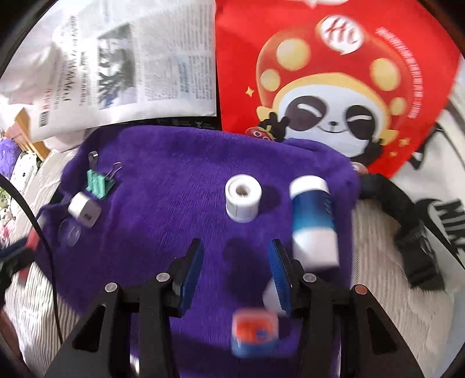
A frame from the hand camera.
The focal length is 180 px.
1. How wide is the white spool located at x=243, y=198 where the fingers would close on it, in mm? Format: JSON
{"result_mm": 27}
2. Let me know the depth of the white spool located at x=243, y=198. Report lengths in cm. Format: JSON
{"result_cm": 13.8}
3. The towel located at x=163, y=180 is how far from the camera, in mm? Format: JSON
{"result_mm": 181}
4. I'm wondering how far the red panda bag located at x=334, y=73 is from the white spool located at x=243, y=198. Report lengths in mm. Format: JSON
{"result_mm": 128}
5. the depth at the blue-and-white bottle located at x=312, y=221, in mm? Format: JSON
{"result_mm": 124}
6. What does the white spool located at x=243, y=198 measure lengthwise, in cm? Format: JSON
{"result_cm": 4.2}
